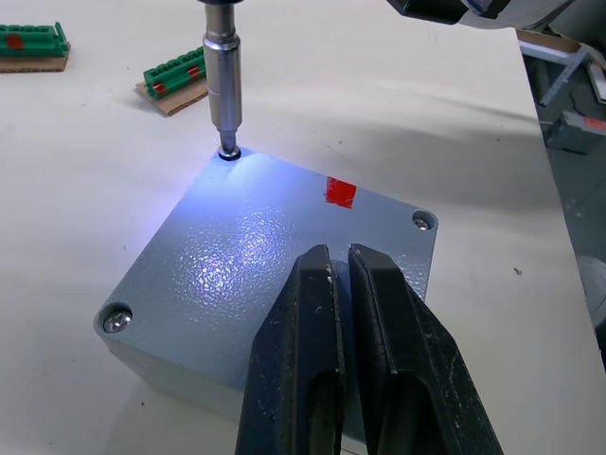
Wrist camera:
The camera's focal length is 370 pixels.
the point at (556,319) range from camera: 6.6 inches.
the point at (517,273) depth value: 7.0 inches.
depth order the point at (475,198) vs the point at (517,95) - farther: The point at (517,95).
